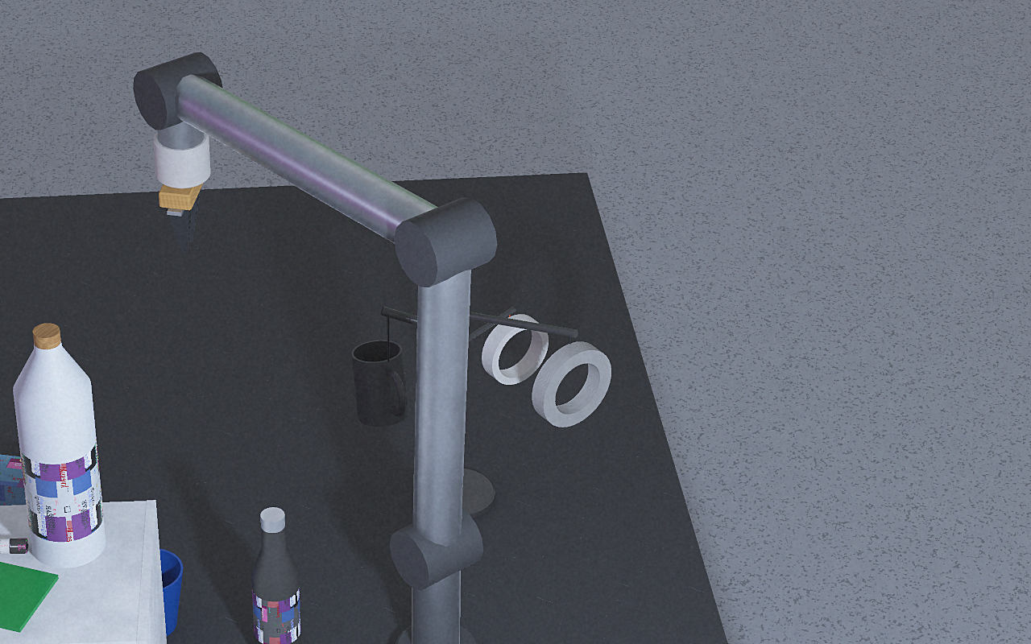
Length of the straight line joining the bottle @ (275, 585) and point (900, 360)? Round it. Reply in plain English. That's roughly 7 ft.
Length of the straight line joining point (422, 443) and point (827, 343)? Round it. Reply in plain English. That's roughly 7 ft.
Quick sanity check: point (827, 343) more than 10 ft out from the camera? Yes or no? Yes
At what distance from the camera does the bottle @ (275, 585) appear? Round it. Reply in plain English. Depth: 10 ft.
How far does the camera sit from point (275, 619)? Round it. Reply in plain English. I'd estimate 10 ft.
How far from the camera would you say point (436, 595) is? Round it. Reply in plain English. Maybe 10 ft.
